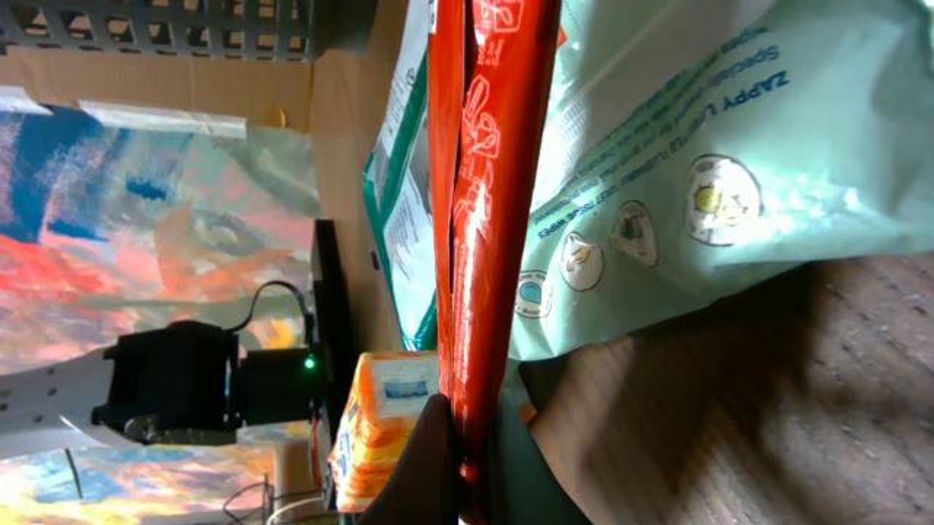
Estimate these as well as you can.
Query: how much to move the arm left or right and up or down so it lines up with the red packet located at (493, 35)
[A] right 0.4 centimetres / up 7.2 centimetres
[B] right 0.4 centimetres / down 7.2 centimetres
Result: A
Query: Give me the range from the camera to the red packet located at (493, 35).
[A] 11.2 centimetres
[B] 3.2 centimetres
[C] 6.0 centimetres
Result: C
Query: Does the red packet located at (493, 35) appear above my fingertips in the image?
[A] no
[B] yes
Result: B
